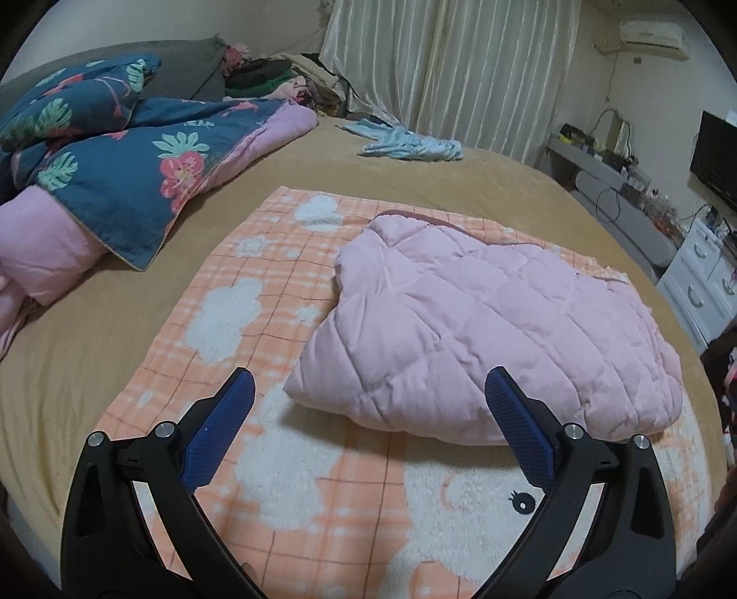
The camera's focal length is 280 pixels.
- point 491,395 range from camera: 0.103 m
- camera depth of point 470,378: 0.197 m
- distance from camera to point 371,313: 0.222 m
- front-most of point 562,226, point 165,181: point 165,181
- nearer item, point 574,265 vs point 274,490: point 274,490
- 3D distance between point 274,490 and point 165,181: 0.518 m
